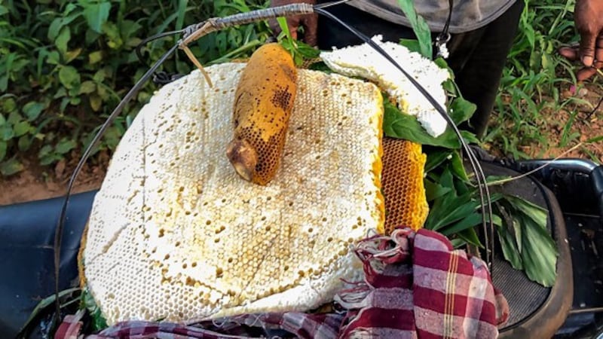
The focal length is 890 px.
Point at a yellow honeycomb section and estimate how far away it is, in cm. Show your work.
Pixel: (403, 184)
Edge pixels: (400, 139), (406, 226)
Apparent size = sqrt((406 - 400)**2 + (226 - 139)**2) = 87 px
Actual size ~ 10.1 cm
Depth = focal length * actual size / apparent size = 890 * 10.1 / 87 = 103.3 cm
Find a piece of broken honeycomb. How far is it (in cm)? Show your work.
Pixel: (228, 217)
Edge pixels: (85, 267), (379, 142)
Apparent size = sqrt((379 - 85)**2 + (267 - 142)**2) = 319 px
Actual size ~ 36.4 cm
Depth = focal length * actual size / apparent size = 890 * 36.4 / 319 = 101.6 cm
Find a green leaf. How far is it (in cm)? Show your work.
Pixel: (414, 129)
Edge pixels: (384, 117), (459, 147)
Apparent size = sqrt((459 - 384)**2 + (147 - 117)**2) = 81 px
Actual size ~ 10.0 cm
Depth = focal length * actual size / apparent size = 890 * 10.0 / 81 = 109.9 cm
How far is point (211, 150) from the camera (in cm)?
107.6
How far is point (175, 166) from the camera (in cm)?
106.8
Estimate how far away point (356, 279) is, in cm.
96.1
